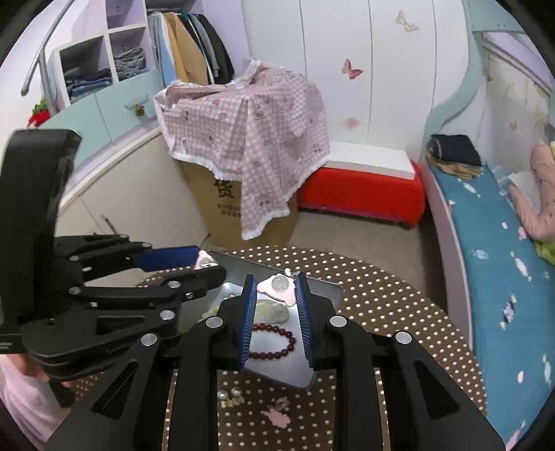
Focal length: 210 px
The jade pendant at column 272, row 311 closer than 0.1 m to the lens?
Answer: No
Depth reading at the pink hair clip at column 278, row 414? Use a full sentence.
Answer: Looking through the camera, the pink hair clip at column 278, row 414 is about 0.148 m away.
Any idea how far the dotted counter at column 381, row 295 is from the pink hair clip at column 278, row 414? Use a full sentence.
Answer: The distance separating the dotted counter at column 381, row 295 and the pink hair clip at column 278, row 414 is roughly 0.178 m.
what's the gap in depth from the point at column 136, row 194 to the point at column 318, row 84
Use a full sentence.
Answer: The depth gap between the point at column 136, row 194 and the farther point at column 318, row 84 is 0.340 m.
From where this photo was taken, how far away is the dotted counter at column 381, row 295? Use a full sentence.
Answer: The dotted counter at column 381, row 295 sits 0.229 m from the camera.
